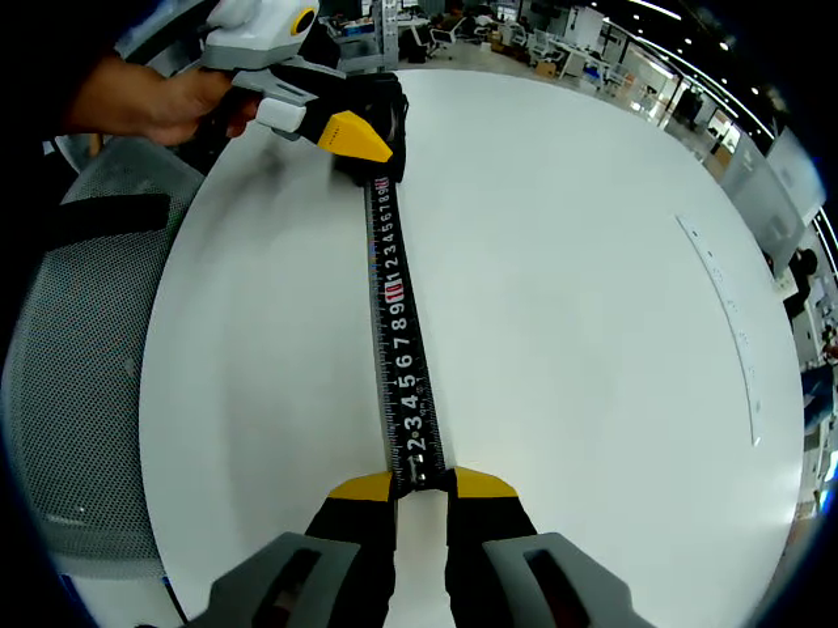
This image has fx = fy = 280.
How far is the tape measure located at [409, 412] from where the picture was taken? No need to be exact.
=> About 12 centimetres.
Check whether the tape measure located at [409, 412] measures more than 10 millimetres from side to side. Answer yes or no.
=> Yes.
